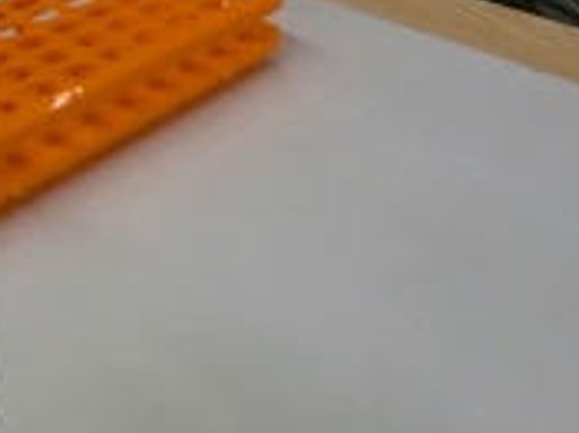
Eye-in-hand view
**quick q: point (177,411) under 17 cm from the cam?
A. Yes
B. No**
B.

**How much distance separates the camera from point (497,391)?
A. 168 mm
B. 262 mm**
B.

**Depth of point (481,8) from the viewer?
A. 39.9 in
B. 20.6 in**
B.

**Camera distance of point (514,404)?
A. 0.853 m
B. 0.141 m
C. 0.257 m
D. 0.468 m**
C.

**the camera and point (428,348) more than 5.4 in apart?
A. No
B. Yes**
B.

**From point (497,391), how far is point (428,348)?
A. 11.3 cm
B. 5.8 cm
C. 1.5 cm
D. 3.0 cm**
D.

